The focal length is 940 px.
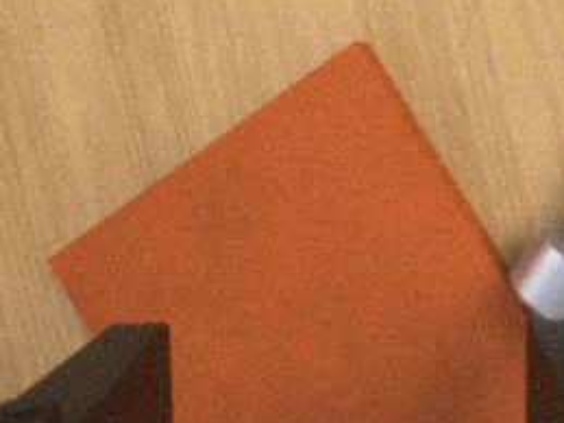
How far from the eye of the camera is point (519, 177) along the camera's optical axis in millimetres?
178

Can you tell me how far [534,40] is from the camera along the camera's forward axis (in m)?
0.173

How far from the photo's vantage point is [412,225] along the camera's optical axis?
0.585ft

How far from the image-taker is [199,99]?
0.202m

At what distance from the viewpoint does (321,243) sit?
18.6cm

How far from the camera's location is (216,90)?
0.200 meters

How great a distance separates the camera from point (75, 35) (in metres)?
0.212

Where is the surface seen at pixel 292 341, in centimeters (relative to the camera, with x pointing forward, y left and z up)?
(19.1, -0.2, -2.6)

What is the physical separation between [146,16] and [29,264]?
0.211 ft

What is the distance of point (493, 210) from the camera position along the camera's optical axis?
0.181 m

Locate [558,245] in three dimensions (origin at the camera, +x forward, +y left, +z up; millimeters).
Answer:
(160, -48, -6)
